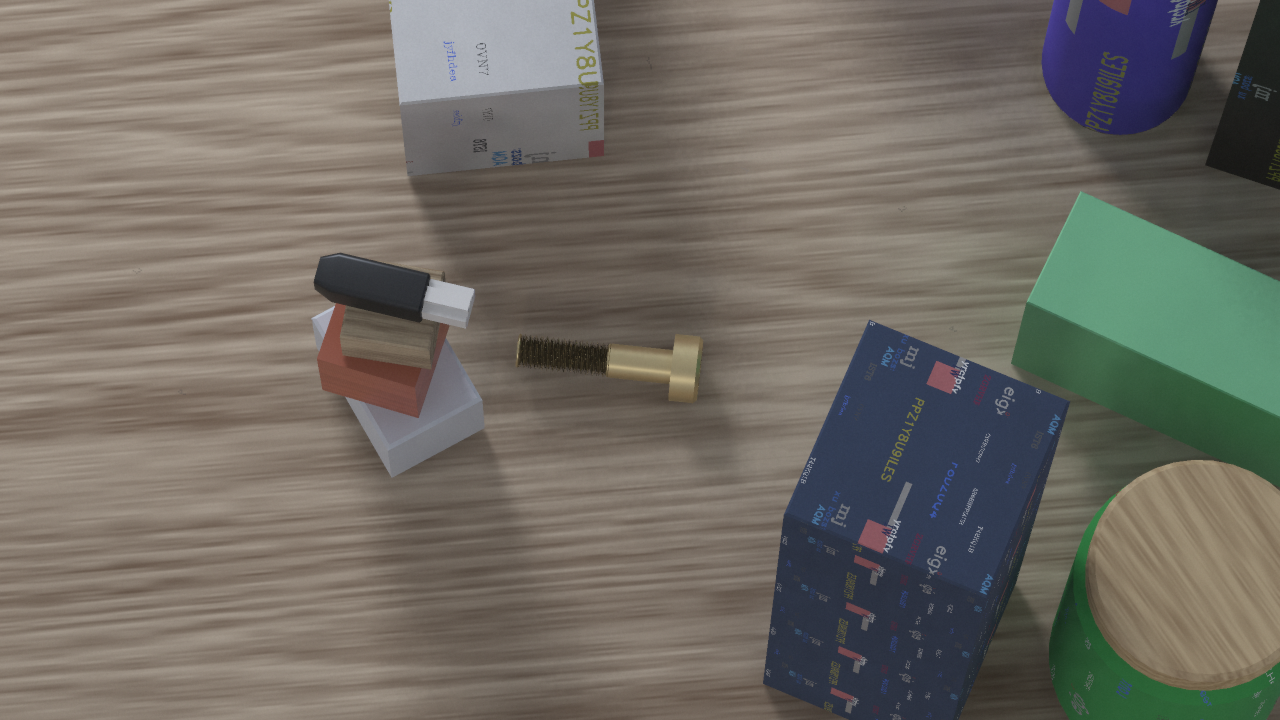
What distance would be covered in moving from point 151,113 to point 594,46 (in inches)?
6.66

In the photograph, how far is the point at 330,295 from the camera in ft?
5.228

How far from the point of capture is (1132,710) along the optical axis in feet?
5.183

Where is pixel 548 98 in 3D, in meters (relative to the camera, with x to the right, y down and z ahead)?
(-0.031, -0.087, 1.652)

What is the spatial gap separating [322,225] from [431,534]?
117 mm

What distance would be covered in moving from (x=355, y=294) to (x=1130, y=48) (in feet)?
0.887

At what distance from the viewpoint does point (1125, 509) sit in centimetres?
155.2

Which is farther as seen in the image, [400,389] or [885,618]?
[400,389]

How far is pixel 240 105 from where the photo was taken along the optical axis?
1.717 m

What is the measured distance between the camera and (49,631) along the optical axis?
1.658 meters

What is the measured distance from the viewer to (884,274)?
5.575 ft

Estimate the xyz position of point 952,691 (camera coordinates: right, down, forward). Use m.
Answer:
(0.099, 0.105, 1.563)

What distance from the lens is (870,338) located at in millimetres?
1476

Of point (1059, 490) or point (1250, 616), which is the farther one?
point (1059, 490)

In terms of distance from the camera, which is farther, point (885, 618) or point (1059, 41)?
point (1059, 41)

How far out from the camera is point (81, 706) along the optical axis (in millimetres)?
1650

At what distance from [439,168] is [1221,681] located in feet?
1.126
